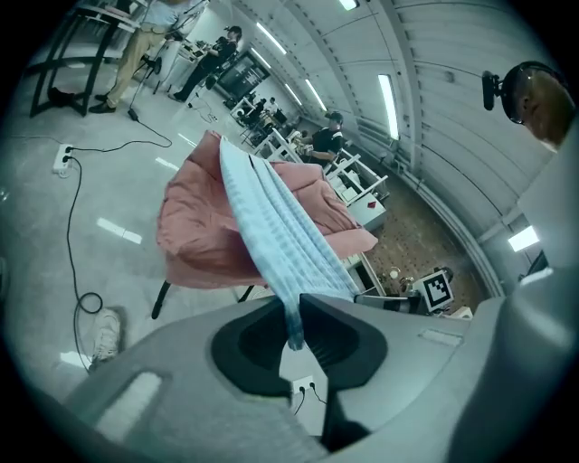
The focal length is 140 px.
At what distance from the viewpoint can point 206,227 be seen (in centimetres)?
44.9

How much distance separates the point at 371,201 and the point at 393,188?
1.010m

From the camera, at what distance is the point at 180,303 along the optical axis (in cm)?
58.4

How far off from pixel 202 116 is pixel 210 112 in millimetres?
634

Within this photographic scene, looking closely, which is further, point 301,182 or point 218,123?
point 218,123

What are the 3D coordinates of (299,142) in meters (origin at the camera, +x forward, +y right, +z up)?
(1.590, 0.108, 1.090)

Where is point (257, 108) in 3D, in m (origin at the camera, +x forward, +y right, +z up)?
(3.897, -1.218, 4.224)

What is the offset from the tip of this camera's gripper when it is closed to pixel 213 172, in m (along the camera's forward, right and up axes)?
(0.416, -0.346, 0.292)

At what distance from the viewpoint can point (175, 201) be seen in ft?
1.218

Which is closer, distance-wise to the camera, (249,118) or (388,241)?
(388,241)

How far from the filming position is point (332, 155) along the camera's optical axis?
1.825 metres

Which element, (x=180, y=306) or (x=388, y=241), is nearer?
(x=180, y=306)

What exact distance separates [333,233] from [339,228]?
0.065 meters

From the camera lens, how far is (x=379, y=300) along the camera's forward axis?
8.43 inches

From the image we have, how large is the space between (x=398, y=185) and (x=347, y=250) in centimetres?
331.5

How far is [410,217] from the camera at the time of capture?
7.600 feet

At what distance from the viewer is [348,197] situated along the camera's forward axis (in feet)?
8.802

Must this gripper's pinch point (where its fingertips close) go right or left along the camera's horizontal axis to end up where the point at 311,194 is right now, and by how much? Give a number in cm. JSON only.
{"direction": "right", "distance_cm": 10.7}

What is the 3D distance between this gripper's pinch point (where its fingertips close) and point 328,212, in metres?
0.618

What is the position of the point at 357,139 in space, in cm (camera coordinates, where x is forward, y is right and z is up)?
(362.4, 208.8, 275.5)

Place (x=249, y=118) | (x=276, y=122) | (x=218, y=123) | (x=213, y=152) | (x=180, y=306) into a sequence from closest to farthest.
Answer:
(x=213, y=152) → (x=180, y=306) → (x=218, y=123) → (x=276, y=122) → (x=249, y=118)

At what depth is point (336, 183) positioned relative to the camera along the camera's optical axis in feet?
9.823

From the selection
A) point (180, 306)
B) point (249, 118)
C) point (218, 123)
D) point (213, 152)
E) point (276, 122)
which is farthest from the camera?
point (249, 118)

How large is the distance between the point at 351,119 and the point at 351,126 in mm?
310

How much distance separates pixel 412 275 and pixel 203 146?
3.267 m

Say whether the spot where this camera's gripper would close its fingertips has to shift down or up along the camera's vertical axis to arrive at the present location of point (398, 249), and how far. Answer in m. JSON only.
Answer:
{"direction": "down", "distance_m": 0.390}

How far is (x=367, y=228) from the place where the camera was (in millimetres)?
2511
